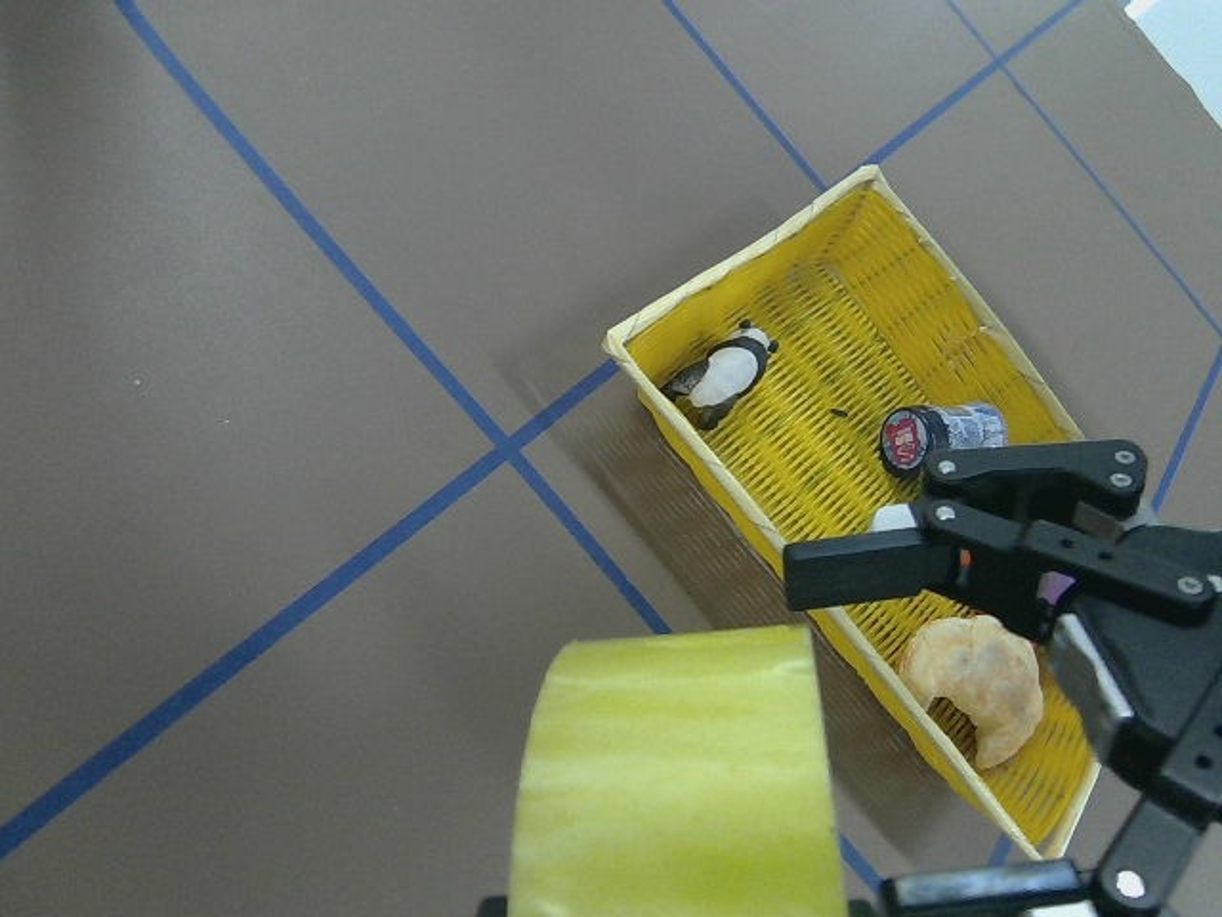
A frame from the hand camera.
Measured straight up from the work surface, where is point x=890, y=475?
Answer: Roughly 16 mm.
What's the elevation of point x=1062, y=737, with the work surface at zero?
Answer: Roughly 48 mm.
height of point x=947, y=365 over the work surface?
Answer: Roughly 45 mm.
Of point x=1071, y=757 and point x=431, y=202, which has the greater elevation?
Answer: Point x=1071, y=757.
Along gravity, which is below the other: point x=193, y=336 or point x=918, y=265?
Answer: Point x=193, y=336.
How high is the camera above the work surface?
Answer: Roughly 438 mm.
